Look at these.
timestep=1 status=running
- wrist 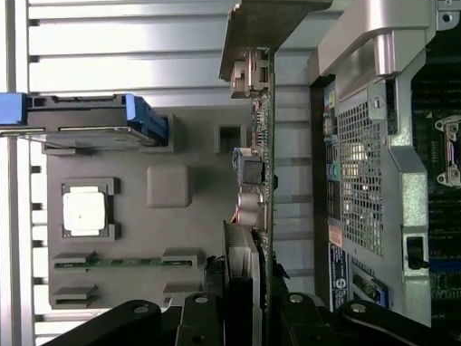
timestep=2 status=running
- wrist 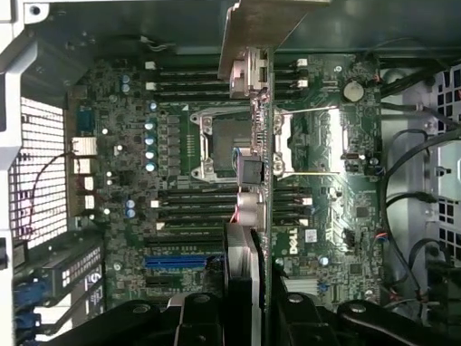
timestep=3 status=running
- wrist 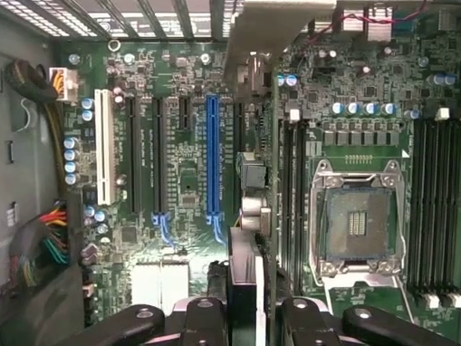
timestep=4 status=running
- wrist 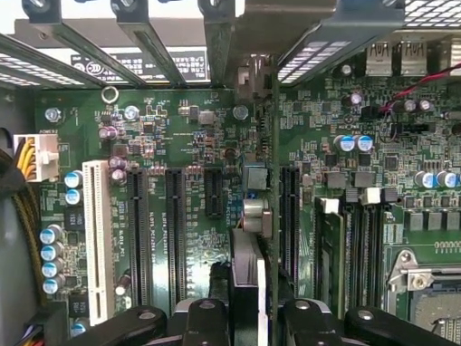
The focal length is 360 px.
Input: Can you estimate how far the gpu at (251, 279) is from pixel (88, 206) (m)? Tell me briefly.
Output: A straight line from pixel (88, 206) to the gpu at (251, 279) would be 0.105 m long.
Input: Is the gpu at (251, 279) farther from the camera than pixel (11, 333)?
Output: No.
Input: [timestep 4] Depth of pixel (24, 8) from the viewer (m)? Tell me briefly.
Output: Relative to the camera, pixel (24, 8) sits at a depth of 0.080 m.
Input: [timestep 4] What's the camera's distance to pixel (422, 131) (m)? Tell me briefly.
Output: Pixel (422, 131) lies at roughly 0.188 m from the camera.
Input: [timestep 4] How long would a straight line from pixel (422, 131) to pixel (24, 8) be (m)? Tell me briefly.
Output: The direct distance between pixel (422, 131) and pixel (24, 8) works out to 0.185 m.
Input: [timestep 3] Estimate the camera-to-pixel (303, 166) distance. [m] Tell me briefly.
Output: The estimated depth of pixel (303, 166) from the camera is 0.277 m.
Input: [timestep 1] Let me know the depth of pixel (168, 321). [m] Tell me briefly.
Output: Pixel (168, 321) has a depth from the camera of 0.105 m.
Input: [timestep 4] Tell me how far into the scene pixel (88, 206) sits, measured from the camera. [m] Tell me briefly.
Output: The range from the camera to pixel (88, 206) is 0.183 m.
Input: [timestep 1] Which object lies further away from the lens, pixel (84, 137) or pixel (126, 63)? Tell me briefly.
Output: When pixel (84, 137) and pixel (126, 63) are compared by camera distance, the farther is pixel (126, 63).
